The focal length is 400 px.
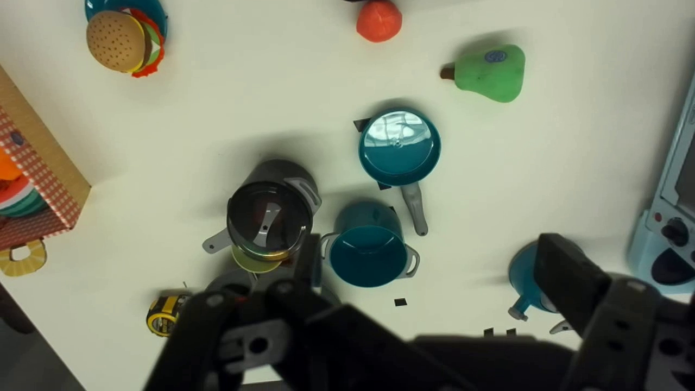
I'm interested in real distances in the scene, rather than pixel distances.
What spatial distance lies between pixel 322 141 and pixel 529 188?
0.33 m

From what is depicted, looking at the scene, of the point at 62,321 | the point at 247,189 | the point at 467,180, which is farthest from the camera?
the point at 62,321

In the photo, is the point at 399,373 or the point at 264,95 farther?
the point at 264,95

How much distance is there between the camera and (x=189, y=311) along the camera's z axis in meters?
0.10

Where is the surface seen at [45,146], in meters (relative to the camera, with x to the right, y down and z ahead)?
(-0.420, -0.069, 0.552)

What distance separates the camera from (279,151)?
585 millimetres

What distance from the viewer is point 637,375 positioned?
2.95 inches

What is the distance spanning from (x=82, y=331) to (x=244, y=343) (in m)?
0.88

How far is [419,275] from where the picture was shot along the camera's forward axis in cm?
70.7

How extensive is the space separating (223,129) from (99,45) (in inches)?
6.85

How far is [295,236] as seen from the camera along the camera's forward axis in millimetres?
550

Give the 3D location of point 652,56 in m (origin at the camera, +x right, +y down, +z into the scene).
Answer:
(0.387, -0.178, 0.509)

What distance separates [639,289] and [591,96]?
515mm

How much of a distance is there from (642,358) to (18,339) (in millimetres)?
2179

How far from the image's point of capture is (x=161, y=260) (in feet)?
2.29

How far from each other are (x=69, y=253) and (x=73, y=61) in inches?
13.61

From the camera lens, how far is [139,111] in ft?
1.83

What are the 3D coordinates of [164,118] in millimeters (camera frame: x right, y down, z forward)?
(-260, -110, 562)

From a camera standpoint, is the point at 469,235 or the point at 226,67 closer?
the point at 226,67

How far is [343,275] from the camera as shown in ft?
1.99

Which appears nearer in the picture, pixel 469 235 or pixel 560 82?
pixel 560 82

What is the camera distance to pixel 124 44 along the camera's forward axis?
0.45 metres

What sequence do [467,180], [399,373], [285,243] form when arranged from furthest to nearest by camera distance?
[467,180]
[285,243]
[399,373]
